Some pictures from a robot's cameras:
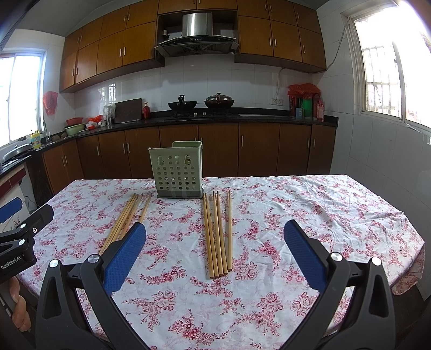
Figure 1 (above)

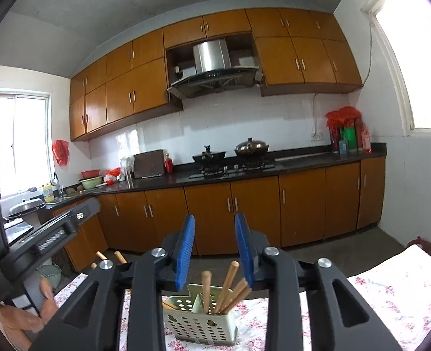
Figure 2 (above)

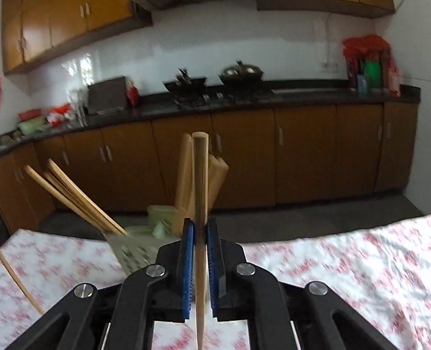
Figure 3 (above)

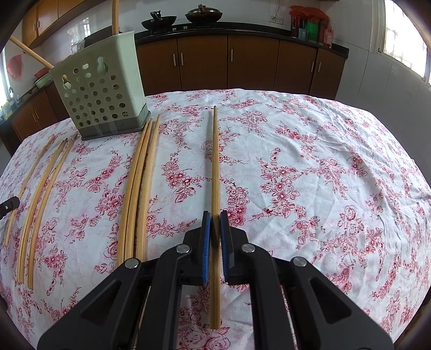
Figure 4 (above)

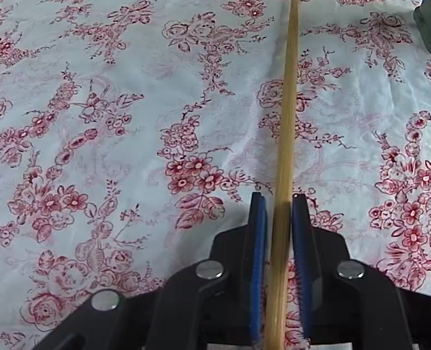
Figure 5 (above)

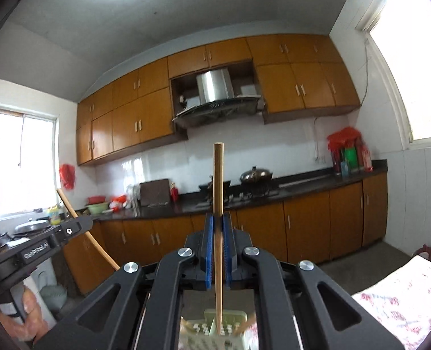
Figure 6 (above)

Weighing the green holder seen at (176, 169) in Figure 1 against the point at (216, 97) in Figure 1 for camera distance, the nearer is the green holder seen at (176, 169) in Figure 1.
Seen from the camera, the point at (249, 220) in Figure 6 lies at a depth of 1.4 m.
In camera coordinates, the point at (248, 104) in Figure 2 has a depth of 1.8 m.
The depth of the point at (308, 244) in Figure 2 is 1.4 m.
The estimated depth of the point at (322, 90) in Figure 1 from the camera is 1.7 m.
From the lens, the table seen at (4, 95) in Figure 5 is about 0.2 m away.
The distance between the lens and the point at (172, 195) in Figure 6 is 2.0 m.
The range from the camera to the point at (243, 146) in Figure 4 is 0.2 m.
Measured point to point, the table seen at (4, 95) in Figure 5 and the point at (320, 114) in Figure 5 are 0.2 m apart.
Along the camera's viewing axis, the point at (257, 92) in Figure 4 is 0.3 m out.
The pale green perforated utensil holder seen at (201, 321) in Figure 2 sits 0.2 m from the camera.
